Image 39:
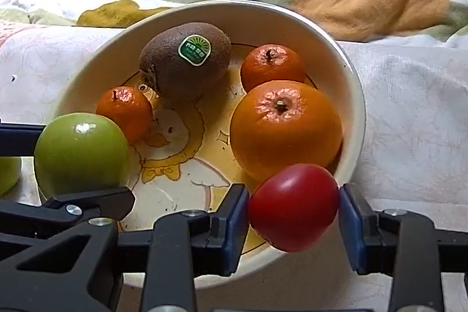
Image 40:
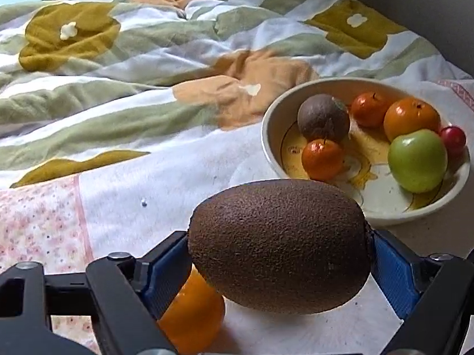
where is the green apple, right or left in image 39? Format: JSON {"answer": "left"}
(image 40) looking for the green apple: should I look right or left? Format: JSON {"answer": "right"}
